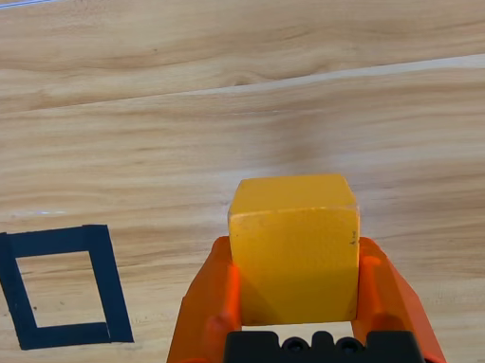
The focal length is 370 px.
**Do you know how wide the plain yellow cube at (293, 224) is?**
I'd put it at 4.1 centimeters.

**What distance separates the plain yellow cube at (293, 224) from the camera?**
Close to 11.6 centimeters.

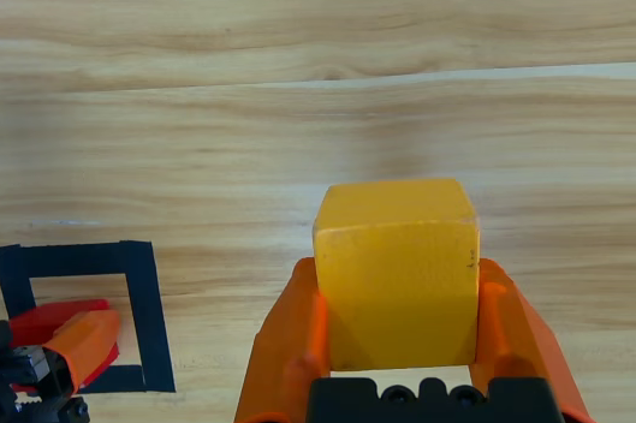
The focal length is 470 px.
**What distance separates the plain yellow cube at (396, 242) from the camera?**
Close to 11.5 centimeters.

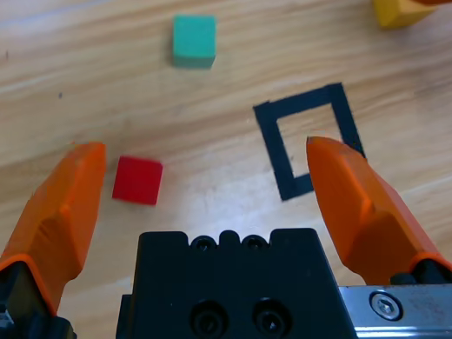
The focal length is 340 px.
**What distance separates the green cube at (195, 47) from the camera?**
Close to 32.1 centimeters.

